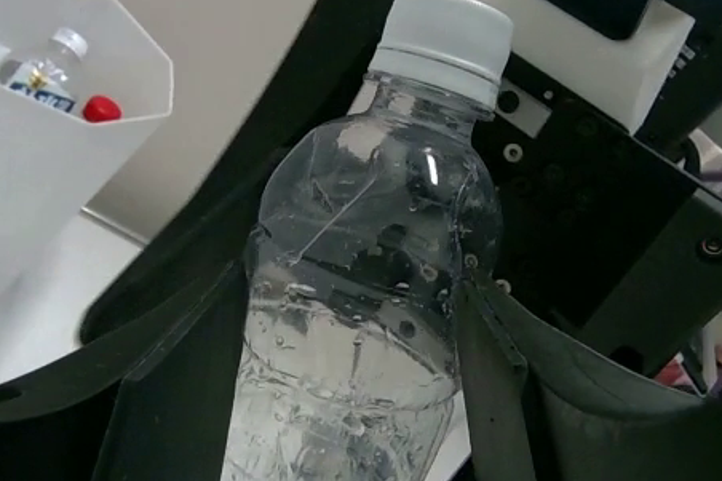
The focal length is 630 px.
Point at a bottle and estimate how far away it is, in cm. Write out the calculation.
Position in the image: (379, 211)
Endpoints: (248, 265), (451, 319)
Size in pixels = √((451 - 248)² + (319 - 265)²) = 210 px
Real size ≈ 4.7 cm
Depth = focal length · real size / size in pixels = 630 · 4.7 / 210 = 14.1 cm
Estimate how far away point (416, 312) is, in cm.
13.6
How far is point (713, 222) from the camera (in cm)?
14.4
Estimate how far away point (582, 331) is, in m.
0.156
